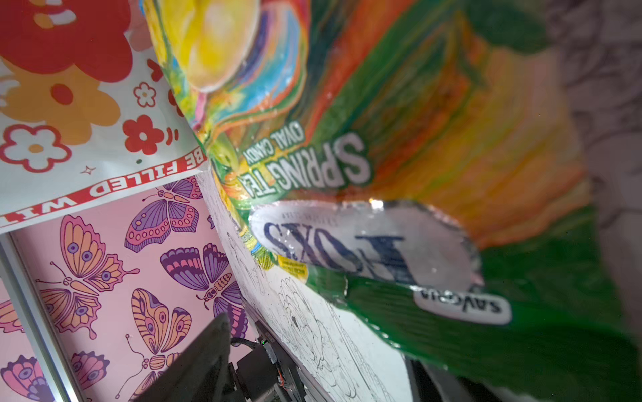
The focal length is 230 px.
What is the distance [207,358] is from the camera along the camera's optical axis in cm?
7.5

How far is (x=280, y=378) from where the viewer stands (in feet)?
1.193

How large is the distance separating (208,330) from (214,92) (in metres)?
0.076

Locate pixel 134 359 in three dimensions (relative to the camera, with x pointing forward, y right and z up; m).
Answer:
(0.558, -0.444, -0.377)

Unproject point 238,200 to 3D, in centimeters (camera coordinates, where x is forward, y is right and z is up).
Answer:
(11.2, -3.8, -0.2)

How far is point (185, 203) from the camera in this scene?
654 millimetres

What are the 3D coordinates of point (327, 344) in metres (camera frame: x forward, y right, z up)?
(0.192, 0.010, -0.118)

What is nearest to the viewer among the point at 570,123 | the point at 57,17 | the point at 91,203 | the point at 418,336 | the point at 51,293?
the point at 570,123

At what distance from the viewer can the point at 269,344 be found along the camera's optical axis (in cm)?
40.1

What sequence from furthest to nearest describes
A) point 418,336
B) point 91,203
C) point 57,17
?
point 91,203, point 57,17, point 418,336

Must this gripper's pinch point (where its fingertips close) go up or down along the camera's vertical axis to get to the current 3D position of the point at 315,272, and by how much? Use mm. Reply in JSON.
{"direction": "up", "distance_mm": 19}

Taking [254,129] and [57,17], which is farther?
[57,17]

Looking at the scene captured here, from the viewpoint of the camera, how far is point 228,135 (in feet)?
0.271

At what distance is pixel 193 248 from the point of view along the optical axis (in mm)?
648

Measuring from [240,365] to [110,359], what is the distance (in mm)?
404

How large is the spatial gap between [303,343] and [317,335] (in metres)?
0.063

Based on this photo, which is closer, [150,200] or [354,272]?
[354,272]

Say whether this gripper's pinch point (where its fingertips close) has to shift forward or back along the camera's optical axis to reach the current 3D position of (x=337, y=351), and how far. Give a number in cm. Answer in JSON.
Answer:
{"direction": "forward", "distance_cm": 8.3}

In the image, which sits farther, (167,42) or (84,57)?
(84,57)

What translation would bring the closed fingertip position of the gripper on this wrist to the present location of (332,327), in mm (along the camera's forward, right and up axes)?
(75, 14, -41)

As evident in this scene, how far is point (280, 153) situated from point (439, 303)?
0.205 feet

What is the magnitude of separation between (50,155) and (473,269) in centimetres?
25.4

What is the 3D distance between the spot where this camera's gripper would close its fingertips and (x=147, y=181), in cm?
23.2

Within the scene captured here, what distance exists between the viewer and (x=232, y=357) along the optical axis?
65.3cm

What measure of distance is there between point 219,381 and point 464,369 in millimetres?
81

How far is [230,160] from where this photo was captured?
9.5 centimetres

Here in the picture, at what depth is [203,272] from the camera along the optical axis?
65.2 centimetres
